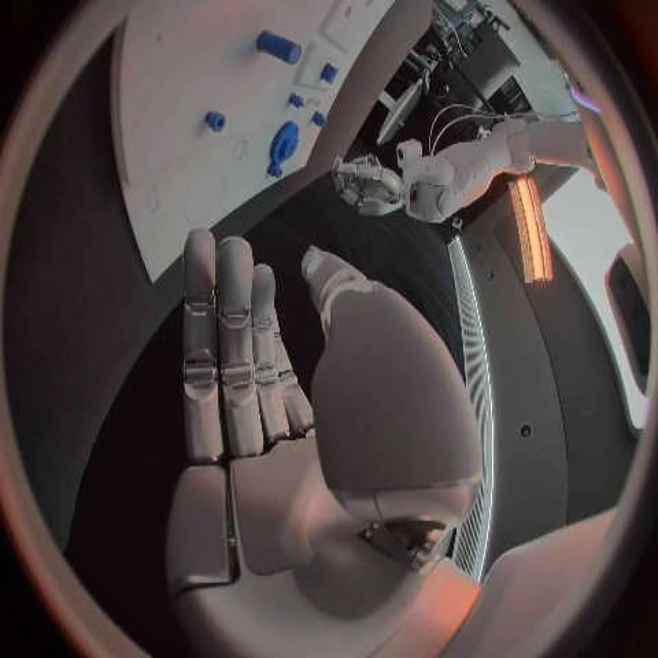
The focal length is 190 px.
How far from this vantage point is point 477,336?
1.37 meters

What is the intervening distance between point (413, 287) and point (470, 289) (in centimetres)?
98.4

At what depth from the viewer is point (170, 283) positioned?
205 mm

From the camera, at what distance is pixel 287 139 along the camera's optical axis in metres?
0.23

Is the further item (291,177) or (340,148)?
(340,148)

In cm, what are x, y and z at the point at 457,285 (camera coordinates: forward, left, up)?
(189.1, -163.2, 42.4)

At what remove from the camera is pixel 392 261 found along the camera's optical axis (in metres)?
1.33

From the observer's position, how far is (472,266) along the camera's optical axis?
1.79 metres

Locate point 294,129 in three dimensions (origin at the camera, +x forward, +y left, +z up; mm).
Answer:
(225, 46, 252)

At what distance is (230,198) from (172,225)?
10.2 centimetres

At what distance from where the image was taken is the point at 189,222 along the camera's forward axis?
6.88 inches

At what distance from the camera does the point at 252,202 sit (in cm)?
30.2

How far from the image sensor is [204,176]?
15.2 centimetres

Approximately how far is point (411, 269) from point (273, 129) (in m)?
1.51

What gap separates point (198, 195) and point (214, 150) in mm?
45

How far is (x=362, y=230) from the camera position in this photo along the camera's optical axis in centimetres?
126.4

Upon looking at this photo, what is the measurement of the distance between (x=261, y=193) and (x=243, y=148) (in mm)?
134

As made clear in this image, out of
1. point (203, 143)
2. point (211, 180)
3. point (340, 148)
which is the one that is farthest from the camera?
point (340, 148)

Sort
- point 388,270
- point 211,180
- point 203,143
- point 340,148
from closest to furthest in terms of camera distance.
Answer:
point 203,143 < point 211,180 < point 340,148 < point 388,270

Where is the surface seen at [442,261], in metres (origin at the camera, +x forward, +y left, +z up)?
(1.963, -1.471, 0.676)

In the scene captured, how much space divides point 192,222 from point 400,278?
137.3 cm

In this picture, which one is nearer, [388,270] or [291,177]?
[291,177]

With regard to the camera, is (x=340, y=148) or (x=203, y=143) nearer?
(x=203, y=143)
